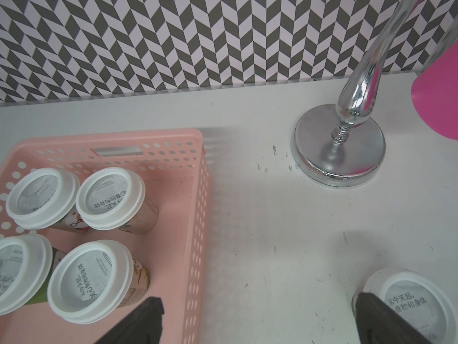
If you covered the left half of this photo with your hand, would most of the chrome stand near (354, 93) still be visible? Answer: Yes
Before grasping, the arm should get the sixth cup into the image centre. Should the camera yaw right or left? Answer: Right
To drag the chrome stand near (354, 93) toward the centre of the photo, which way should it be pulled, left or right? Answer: Left
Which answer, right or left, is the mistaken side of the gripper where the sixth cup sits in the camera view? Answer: Left
